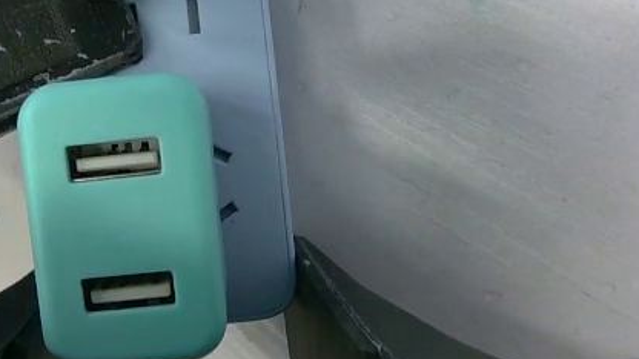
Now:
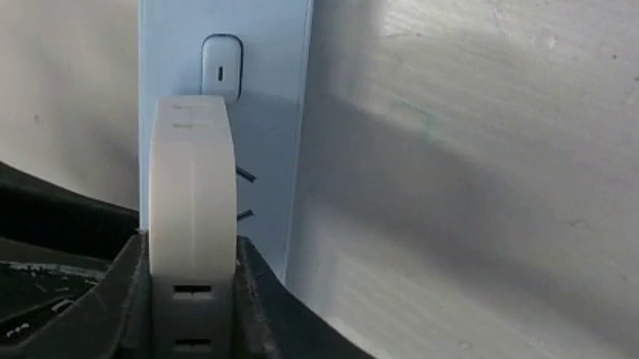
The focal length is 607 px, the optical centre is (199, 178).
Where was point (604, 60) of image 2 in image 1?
out of view
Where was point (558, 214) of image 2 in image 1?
out of view
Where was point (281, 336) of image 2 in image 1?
on the gripper
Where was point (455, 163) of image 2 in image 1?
[513, 43]
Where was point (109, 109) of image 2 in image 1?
hidden
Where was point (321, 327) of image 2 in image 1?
on the gripper
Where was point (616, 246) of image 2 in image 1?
out of view
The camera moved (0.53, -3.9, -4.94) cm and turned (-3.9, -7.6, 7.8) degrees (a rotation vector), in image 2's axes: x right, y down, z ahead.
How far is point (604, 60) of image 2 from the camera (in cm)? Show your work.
Match in image 1: out of view, so can't triangulate
Estimated depth ~ 12.6 cm
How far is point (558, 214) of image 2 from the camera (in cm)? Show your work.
Match in image 1: out of view, so can't triangulate
Estimated depth ~ 14.1 cm
